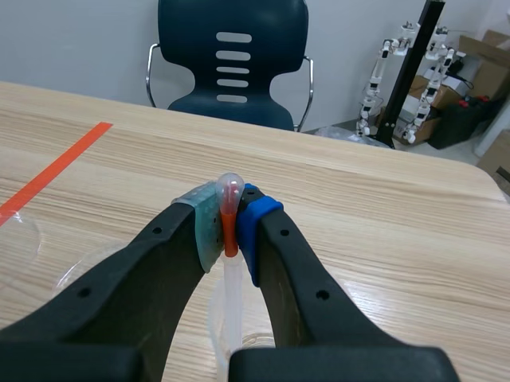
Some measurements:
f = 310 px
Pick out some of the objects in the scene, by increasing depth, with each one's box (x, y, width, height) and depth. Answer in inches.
clear plastic cup: [53, 241, 75, 56]; 10.7 in
clear plastic cup: [0, 212, 41, 78]; 11.0 in
dark blue chair: [146, 0, 167, 131]; 38.2 in
clear plastic bag: [314, 126, 75, 22]; 60.9 in
cardboard box: [409, 76, 53, 34]; 64.1 in
cardboard box: [459, 30, 51, 70]; 64.6 in

